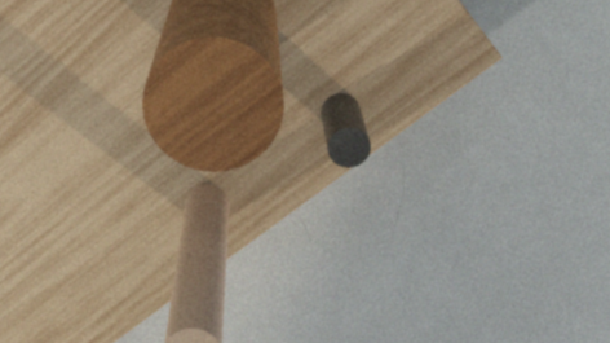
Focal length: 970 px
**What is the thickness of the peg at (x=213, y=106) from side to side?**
about 2.6 cm

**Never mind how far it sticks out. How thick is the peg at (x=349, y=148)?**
about 1.0 cm

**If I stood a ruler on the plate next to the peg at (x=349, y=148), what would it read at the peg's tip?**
about 2.4 cm

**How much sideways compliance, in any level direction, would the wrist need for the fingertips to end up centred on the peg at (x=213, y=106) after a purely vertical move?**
about 3.8 cm

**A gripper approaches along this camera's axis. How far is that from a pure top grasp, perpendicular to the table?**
about 23 deg

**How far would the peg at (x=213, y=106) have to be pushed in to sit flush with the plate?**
about 6.3 cm

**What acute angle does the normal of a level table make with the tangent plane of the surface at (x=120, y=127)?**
about 90 deg

